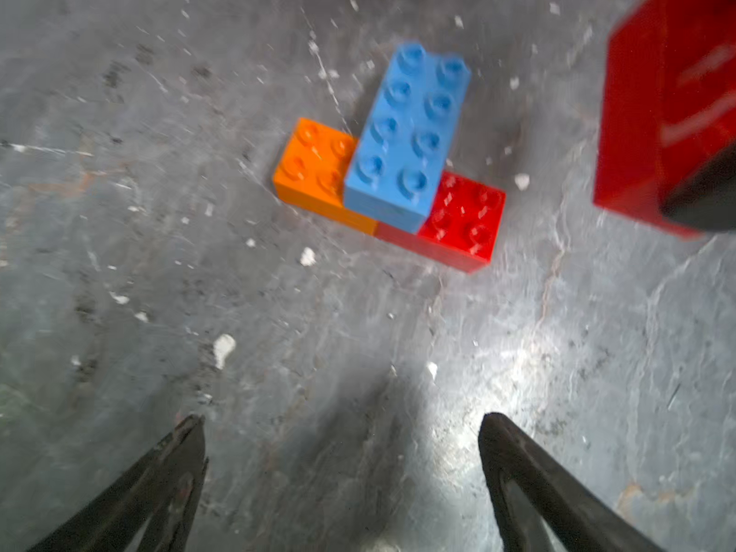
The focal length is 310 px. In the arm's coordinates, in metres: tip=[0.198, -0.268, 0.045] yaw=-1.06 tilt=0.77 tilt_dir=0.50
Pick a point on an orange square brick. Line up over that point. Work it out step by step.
Orange square brick: at (309, 175)
Going straight down, the gripper lands at: (343, 419)
Offset right in the image: about -0.014 m
Offset up in the image: about 0.093 m
Image right, in the arm's axes = (cos(yaw), sin(yaw)) = (cos(-1.06), sin(-1.06)) = (0.489, -0.872)
Image up, in the arm's axes = (-sin(yaw), cos(yaw)) = (0.872, 0.489)
Move = offset right * image right + offset up * image up = -0.014 * (0.489, -0.872) + 0.093 * (0.872, 0.489) = (0.074, 0.058) m
Goal = tip + move = (0.198, -0.268) + (0.074, 0.058) = (0.272, -0.210) m
Distance to move = sqrt(0.074^2 + 0.058^2) = 0.094 m
Lined up before moving (within 0.02 m)? 0.094 >= 0.02, so no
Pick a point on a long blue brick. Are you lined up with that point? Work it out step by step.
Long blue brick: at (392, 178)
Going straight down, the gripper lands at: (343, 419)
Offset right in the image: about 0.018 m
Offset up in the image: about 0.081 m
Image right, in the arm's axes = (cos(yaw), sin(yaw)) = (cos(-1.06), sin(-1.06)) = (0.489, -0.872)
Image up, in the arm's axes = (-sin(yaw), cos(yaw)) = (0.872, 0.489)
Move = offset right * image right + offset up * image up = 0.018 * (0.489, -0.872) + 0.081 * (0.872, 0.489) = (0.079, 0.024) m
Goal = tip + move = (0.198, -0.268) + (0.079, 0.024) = (0.277, -0.244) m
Distance to move = sqrt(0.079^2 + 0.024^2) = 0.083 m
Lined up (within 0.02 m)? 0.083 >= 0.02, so no
